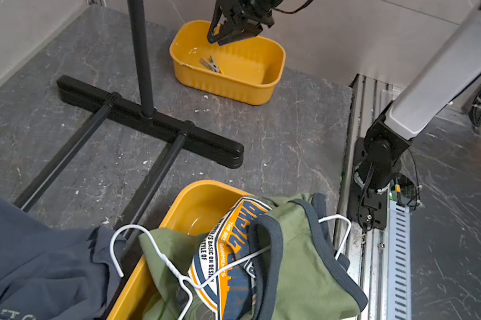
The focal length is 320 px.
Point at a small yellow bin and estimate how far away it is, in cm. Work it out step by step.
Pixel: (250, 61)
Opposite edges: (170, 46), (280, 77)
Span in pixels = √((280 − 170)² + (77 − 46)²) = 114 px
Real span ≈ 25.9 cm
Depth = focal length × real span / span in pixels = 320 × 25.9 / 114 = 72.7 cm
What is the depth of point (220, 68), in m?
0.769
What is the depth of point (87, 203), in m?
0.531
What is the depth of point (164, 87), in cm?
70.9
